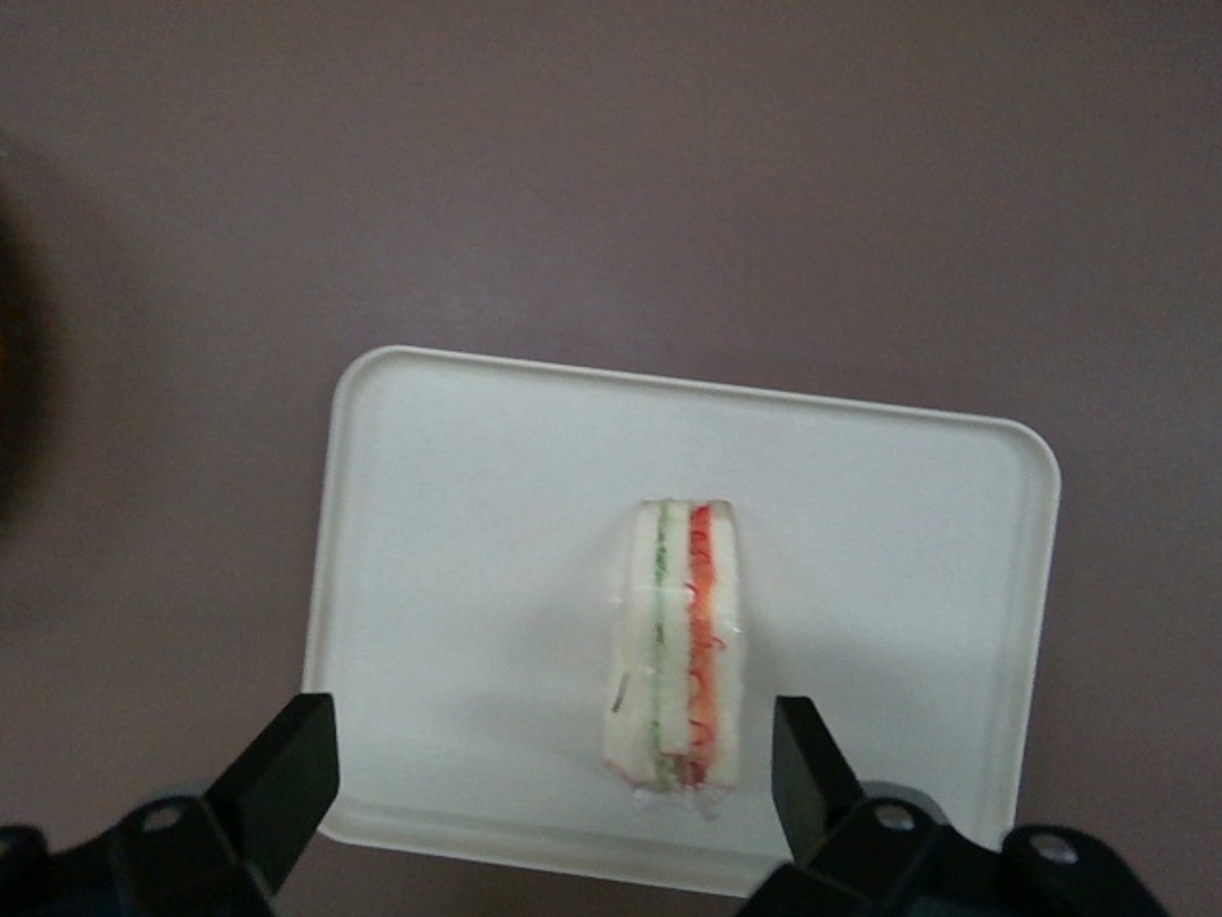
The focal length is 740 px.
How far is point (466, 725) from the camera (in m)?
0.40
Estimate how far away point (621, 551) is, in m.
0.39
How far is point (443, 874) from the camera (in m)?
0.40
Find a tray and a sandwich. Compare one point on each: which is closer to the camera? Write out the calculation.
Tray: pixel (461, 574), depth ≈ 39.6 cm
Sandwich: pixel (678, 650), depth ≈ 32.9 cm
Compare the depths: 32.9 < 39.6
Closer: sandwich
